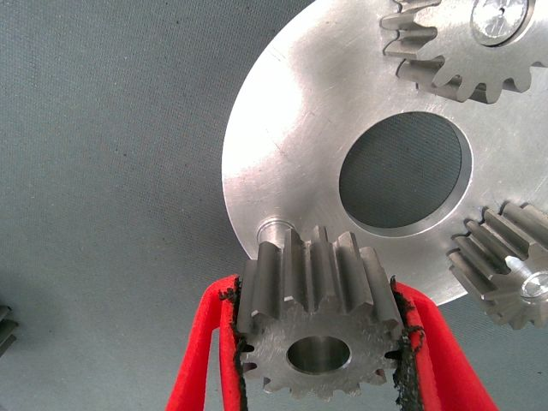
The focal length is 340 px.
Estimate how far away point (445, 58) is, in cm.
8.4
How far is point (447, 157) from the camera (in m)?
0.129
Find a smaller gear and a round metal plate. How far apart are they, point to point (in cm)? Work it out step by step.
Smaller gear: pixel (499, 260), depth ≈ 11.9 cm
Round metal plate: pixel (322, 85), depth ≈ 10.7 cm
Offset across the image ≈ 8.7 cm
Depth offset = 11.9 - 10.7 = 1.2 cm
Total distance = sqrt(offset across the image^2 + depth offset^2) = sqrt(8.7^2 + 1.2^2) = 8.8 cm
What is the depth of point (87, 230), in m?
0.139
